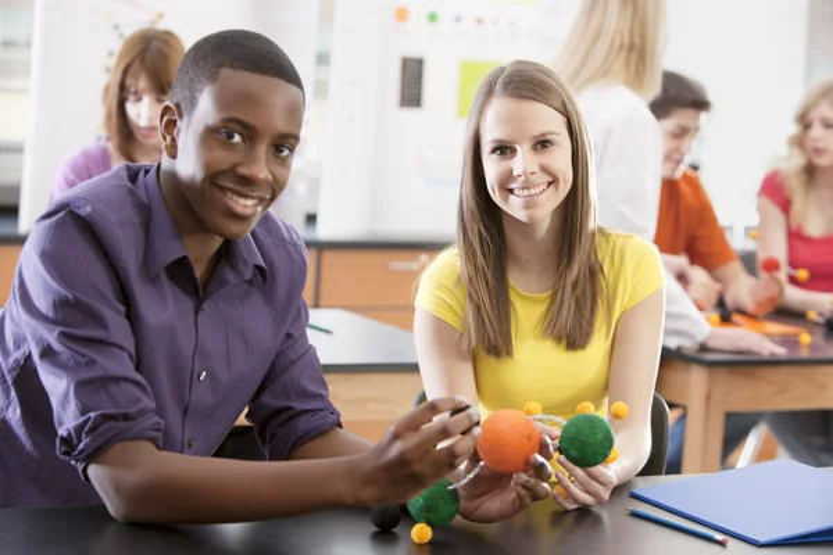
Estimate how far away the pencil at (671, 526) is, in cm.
165.5
